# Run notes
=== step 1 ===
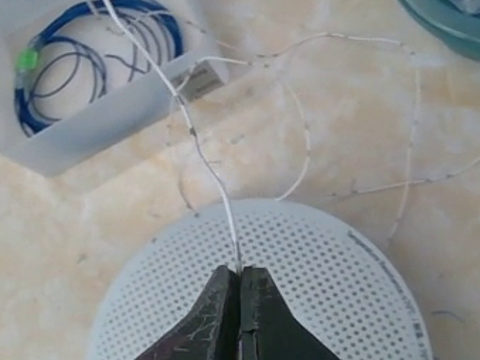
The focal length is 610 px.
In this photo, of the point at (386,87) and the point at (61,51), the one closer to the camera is the point at (386,87).
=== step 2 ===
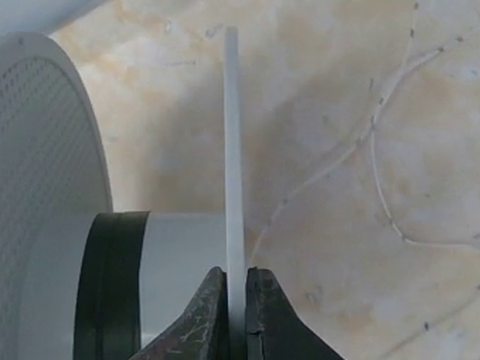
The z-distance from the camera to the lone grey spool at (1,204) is 0.158 meters.
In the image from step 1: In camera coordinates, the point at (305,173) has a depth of 0.426 meters.
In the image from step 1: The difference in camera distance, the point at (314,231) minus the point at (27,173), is -0.152 meters.
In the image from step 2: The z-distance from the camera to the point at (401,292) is 0.325 meters.
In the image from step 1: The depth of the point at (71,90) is 0.498 meters.
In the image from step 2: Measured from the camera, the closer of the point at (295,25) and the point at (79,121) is the point at (79,121).
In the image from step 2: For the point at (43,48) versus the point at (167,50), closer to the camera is the point at (43,48).
